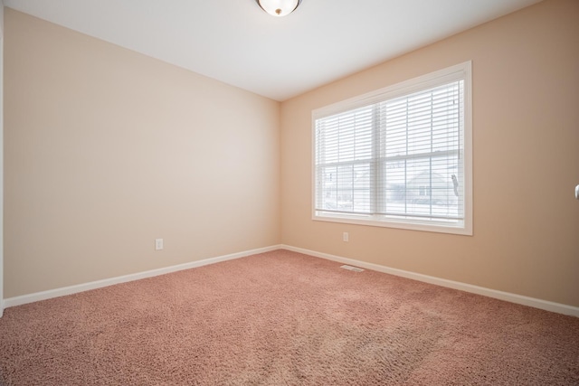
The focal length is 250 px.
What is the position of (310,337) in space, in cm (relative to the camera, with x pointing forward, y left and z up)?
(166, -14, -95)

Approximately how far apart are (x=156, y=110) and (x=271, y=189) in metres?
2.01

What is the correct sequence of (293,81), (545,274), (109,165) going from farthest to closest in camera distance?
(293,81) > (109,165) > (545,274)

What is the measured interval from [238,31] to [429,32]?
1853 millimetres

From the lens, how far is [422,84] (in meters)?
2.72

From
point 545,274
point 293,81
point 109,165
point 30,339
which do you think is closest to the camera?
point 30,339

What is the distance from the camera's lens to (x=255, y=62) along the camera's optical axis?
3035mm

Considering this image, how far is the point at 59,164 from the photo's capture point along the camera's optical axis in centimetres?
234

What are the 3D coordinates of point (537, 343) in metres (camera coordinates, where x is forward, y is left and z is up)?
(1.58, -1.55, -0.95)

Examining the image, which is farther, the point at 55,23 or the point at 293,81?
the point at 293,81

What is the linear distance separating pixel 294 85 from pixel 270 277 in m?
2.67

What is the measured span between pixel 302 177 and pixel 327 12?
226 centimetres

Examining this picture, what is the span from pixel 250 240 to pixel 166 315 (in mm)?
1995

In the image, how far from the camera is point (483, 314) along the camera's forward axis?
1973mm

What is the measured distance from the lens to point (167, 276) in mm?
2908

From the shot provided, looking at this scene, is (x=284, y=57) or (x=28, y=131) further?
(x=284, y=57)

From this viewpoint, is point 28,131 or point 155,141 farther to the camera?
point 155,141

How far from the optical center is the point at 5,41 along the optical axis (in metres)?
2.11

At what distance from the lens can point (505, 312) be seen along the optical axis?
200 cm

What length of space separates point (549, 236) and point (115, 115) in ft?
13.5

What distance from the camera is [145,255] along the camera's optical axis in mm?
2854

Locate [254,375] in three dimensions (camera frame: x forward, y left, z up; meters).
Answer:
(1.30, 0.18, -0.94)

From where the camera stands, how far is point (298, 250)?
13.3 ft
